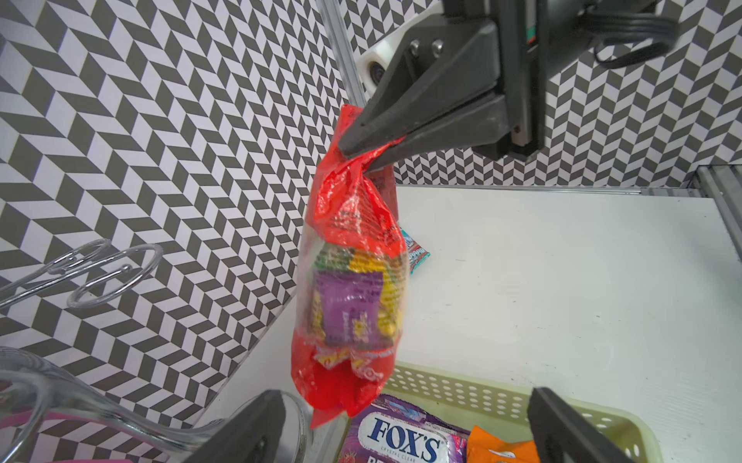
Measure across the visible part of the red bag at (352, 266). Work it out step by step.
Real size ~ 14.1 cm
Endpoints: (333, 417), (368, 152)
Size in the image = sqrt((368 - 333)**2 + (417 - 152)**2) = 267 px
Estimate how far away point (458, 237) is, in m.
0.53
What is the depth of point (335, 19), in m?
0.56
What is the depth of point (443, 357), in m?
0.38
